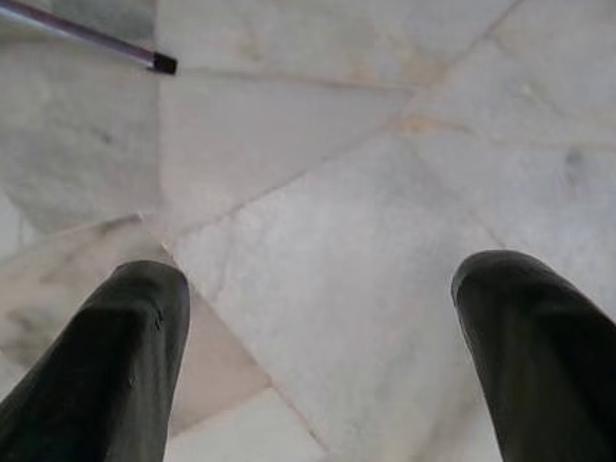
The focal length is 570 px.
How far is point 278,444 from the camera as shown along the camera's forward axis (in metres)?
0.721

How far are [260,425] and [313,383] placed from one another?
0.302 ft

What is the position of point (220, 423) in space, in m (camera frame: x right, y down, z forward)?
(-0.116, 0.255, 0.742)

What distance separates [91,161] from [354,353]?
45.4 cm

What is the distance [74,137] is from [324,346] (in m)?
0.463

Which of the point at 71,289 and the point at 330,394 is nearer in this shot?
the point at 330,394

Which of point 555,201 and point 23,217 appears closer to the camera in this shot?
point 555,201

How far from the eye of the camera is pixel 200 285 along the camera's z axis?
0.753m

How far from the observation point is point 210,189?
0.753m

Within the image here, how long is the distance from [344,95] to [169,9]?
0.910 ft

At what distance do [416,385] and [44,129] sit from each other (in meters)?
0.632

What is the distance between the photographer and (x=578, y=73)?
0.650 meters

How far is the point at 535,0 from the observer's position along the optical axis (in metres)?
0.663

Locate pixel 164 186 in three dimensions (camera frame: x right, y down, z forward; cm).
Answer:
(-19.4, -6.0, 77.2)

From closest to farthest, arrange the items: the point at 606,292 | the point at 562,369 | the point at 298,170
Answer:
the point at 562,369 → the point at 606,292 → the point at 298,170

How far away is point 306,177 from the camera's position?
71.9 centimetres

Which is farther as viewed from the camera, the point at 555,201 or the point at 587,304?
the point at 555,201

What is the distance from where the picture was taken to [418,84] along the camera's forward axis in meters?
0.690

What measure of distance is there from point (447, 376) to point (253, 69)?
1.483 ft

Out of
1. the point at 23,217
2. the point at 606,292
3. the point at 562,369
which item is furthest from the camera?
the point at 23,217

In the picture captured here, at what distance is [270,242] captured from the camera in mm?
730

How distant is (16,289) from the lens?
83.4cm

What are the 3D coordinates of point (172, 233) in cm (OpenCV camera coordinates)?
(-18.2, 0.5, 76.7)
